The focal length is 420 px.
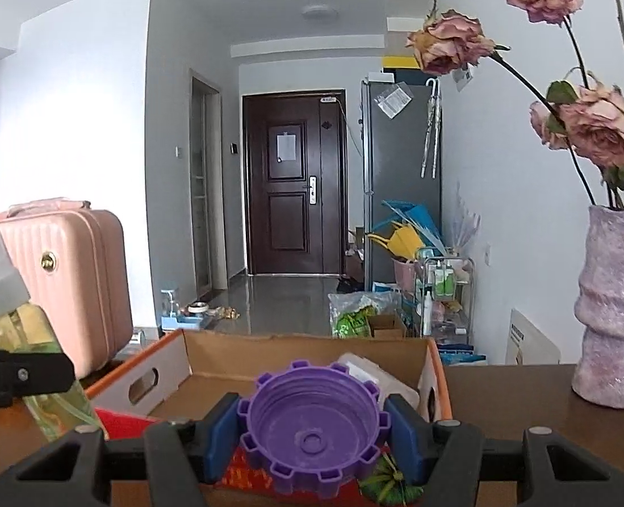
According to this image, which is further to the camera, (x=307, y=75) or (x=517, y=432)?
(x=307, y=75)

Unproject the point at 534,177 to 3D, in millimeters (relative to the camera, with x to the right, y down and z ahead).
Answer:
(698, -256, 1196)

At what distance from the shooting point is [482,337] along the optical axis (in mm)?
1722

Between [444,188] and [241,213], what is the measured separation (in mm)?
2577

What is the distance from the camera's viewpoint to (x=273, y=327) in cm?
310.0

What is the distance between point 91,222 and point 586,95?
0.57 m

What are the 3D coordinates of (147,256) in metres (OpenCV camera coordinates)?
(-1.103, 0.005, 2.706)

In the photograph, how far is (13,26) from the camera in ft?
8.18

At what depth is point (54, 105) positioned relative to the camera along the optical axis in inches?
102.58

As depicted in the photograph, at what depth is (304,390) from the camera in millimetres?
139

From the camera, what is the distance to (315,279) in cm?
462.6

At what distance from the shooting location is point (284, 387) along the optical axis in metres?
0.14

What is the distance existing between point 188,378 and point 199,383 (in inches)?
0.90

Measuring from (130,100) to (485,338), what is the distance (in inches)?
101.03

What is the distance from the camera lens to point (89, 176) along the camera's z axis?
2653mm

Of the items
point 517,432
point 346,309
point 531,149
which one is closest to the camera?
point 517,432

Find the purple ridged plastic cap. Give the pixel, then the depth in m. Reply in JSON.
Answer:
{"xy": [313, 427], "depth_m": 0.130}
